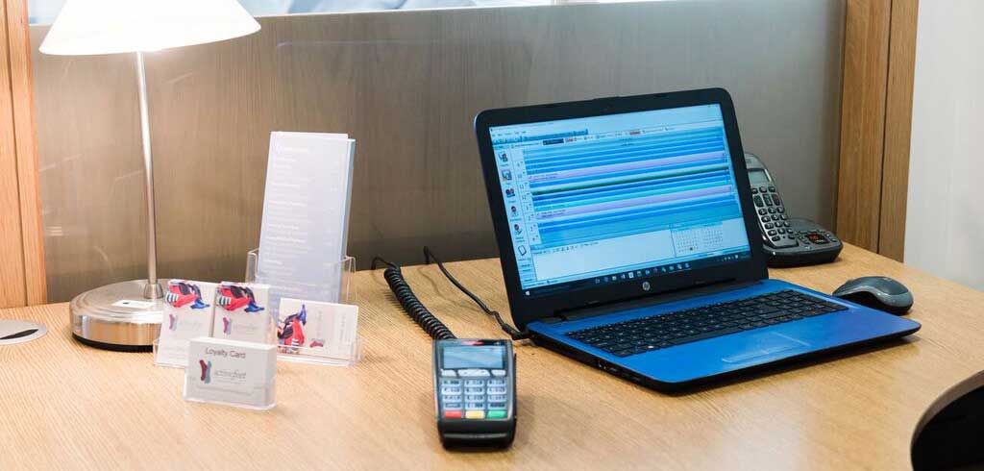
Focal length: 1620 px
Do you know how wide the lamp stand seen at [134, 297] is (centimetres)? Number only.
10
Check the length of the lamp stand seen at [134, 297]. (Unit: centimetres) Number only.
34
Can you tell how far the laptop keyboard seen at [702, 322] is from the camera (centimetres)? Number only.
187
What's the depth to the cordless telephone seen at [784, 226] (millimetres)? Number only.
2198
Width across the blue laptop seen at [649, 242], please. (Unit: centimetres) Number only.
36
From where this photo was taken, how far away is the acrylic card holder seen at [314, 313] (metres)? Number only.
1.80
